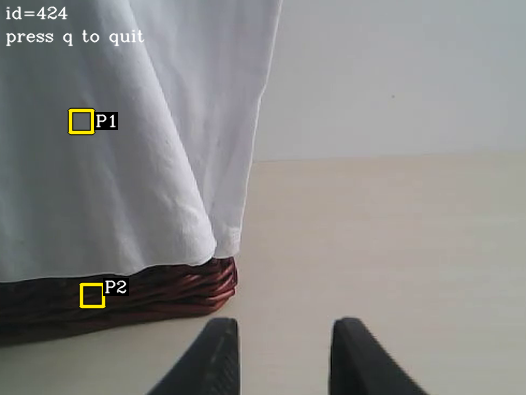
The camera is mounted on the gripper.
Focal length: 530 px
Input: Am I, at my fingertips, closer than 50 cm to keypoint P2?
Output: yep
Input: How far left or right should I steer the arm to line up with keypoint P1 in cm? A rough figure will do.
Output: left: 10 cm
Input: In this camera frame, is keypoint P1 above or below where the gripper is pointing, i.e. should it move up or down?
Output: up
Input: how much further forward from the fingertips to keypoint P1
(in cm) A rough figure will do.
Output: approx. 18 cm
